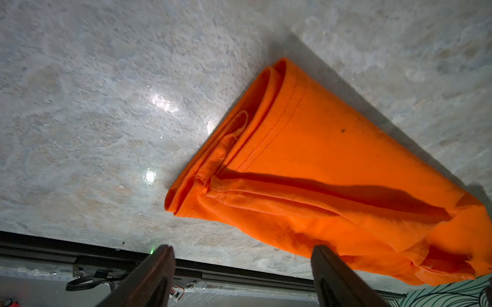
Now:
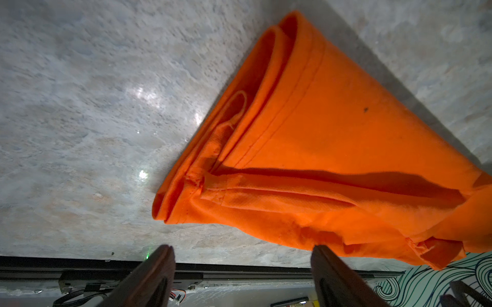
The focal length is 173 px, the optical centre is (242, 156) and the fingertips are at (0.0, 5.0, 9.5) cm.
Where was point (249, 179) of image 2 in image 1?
[247, 183]
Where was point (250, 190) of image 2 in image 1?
[248, 193]
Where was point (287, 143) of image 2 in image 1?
[280, 154]
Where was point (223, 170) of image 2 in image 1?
[227, 173]
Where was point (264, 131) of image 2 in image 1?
[261, 143]
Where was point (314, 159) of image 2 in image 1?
[303, 169]
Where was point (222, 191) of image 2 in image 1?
[224, 192]
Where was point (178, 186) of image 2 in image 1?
[188, 184]
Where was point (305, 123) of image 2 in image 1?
[295, 138]
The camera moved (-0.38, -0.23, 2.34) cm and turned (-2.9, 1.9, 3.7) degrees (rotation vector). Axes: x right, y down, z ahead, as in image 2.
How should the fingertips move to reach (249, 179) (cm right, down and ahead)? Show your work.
In image 1: (247, 183)
Lens distortion: small
Corrected for the turn = (247, 183) rotated by (2.9, -1.9, -3.7) degrees = (243, 174)
Shift in x = 243 - 249 = -6 px, too small to triangulate
Estimated depth ≈ 12.1 cm
Right of the camera = (x - centre x) × depth / focal length = (249 - 242) × 12.1 / 173 = 0.5 cm
Down from the camera = (y - centre y) × depth / focal length = (179 - 156) × 12.1 / 173 = 1.6 cm
From the fingertips = (right, down, depth) - fingertips = (0.5, 1.6, 12.1) - (0.0, 5.0, 9.5) = (0.5, -3.4, 2.6) cm
Is that point where the fingertips would close? no
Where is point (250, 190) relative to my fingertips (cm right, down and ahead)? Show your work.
In image 1: (248, 193)
Lens distortion: small
Corrected for the turn = (248, 193) rotated by (2.9, -1.9, -3.7) degrees = (244, 184)
Shift in x = 244 - 250 = -6 px, too small to triangulate
Estimated depth ≈ 12.8 cm
Right of the camera = (x - centre x) × depth / focal length = (250 - 242) × 12.8 / 173 = 0.6 cm
Down from the camera = (y - centre y) × depth / focal length = (190 - 156) × 12.8 / 173 = 2.5 cm
From the fingertips = (right, down, depth) - fingertips = (0.6, 2.5, 12.8) - (0.0, 5.0, 9.5) = (0.6, -2.5, 3.3) cm
Is that point where the fingertips would close? no
